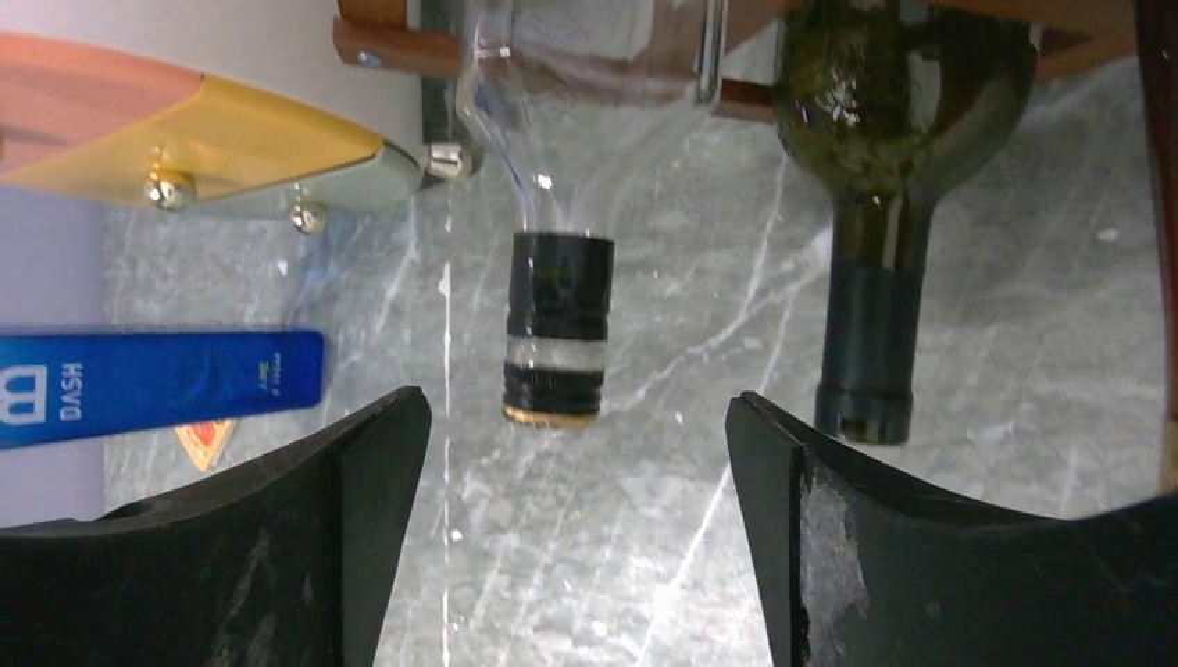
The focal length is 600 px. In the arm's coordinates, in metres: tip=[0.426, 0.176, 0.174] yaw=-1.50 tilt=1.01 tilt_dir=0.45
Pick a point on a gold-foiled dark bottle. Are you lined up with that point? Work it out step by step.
Gold-foiled dark bottle: at (906, 75)
Going straight down, the gripper lands at: (761, 379)
Error right in the image: about 0.071 m
Error up in the image: about 0.090 m
Image right, in the arm's axes = (cos(yaw), sin(yaw)) = (cos(-1.50), sin(-1.50)) = (0.071, -0.997)
Image up, in the arm's axes = (-sin(yaw), cos(yaw)) = (0.997, 0.071)
Move = error right * image right + error up * image up = 0.071 * (0.071, -0.997) + 0.090 * (0.997, 0.071) = (0.095, -0.064) m
New position = tip + move = (0.426, 0.176) + (0.095, -0.064) = (0.521, 0.112) m
Distance to move = sqrt(0.095^2 + (-0.064)^2) = 0.115 m
Lined up (within 0.02 m)? 0.115 >= 0.02, so no
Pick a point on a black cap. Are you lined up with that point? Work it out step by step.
Black cap: at (873, 306)
Going straight down, the gripper lands at: (761, 379)
Error right in the image: about 0.059 m
Error up in the image: about 0.027 m
Image right, in the arm's axes = (cos(yaw), sin(yaw)) = (cos(-1.50), sin(-1.50)) = (0.071, -0.997)
Image up, in the arm's axes = (-sin(yaw), cos(yaw)) = (0.997, 0.071)
Move = error right * image right + error up * image up = 0.059 * (0.071, -0.997) + 0.027 * (0.997, 0.071) = (0.031, -0.057) m
New position = tip + move = (0.426, 0.176) + (0.031, -0.057) = (0.457, 0.119) m
Distance to move = sqrt(0.031^2 + (-0.057)^2) = 0.065 m
Lined up (within 0.02 m)? 0.065 >= 0.02, so no
